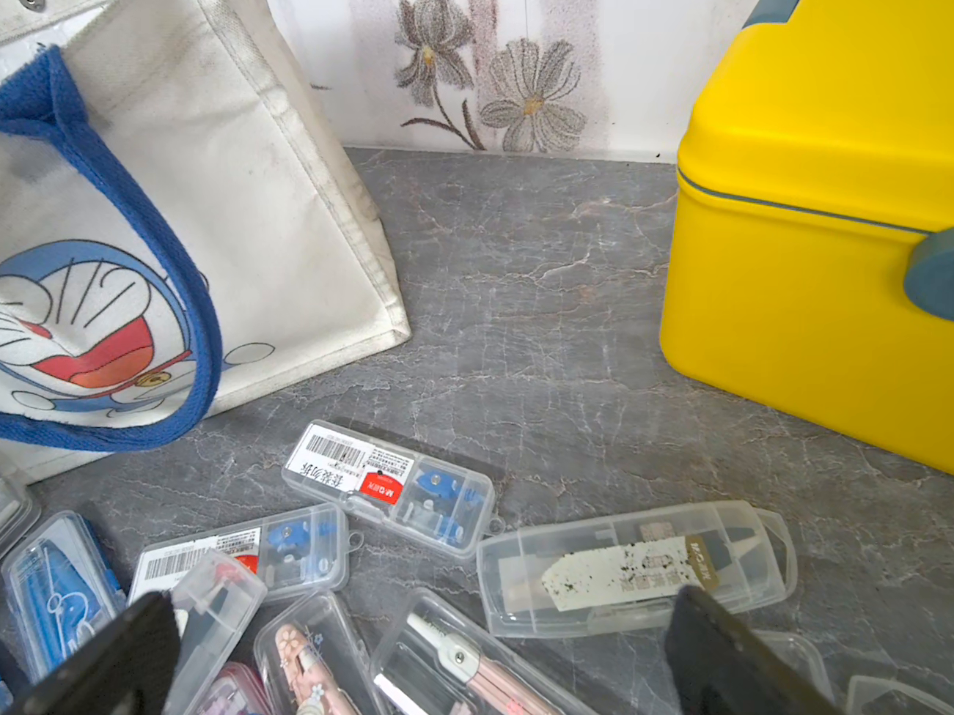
What horizontal-and-vertical displacement aligns the gripper with the canvas bag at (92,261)? (in millimetres)
Move 151 millimetres left and 17 millimetres up to align with the canvas bag.
What horizontal-and-vertical displacement aligns the gripper with the yellow box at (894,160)? (in millimetres)
Move 148 millimetres right and 66 millimetres up to align with the yellow box.
How far must I push the gripper forward so the fingertips line up with the yellow box? (in millimetres)
Around 99 millimetres to go.
I'd like the distance from the camera to the canvas bag. (in millimetres)
Approximately 230 millimetres.
